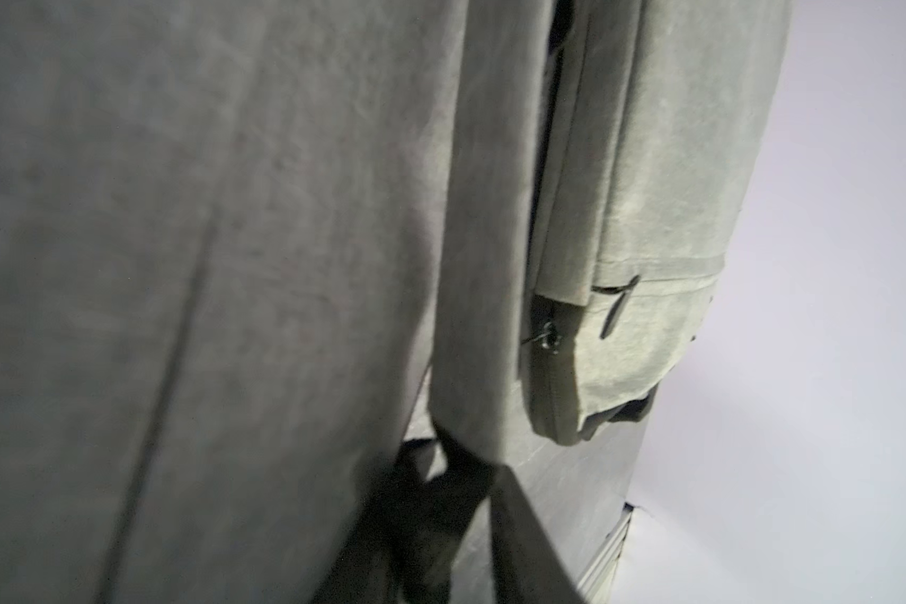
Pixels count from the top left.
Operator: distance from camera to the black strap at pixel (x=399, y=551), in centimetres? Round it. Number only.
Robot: 7
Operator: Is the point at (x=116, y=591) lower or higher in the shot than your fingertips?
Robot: lower
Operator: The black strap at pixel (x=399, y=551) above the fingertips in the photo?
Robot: no
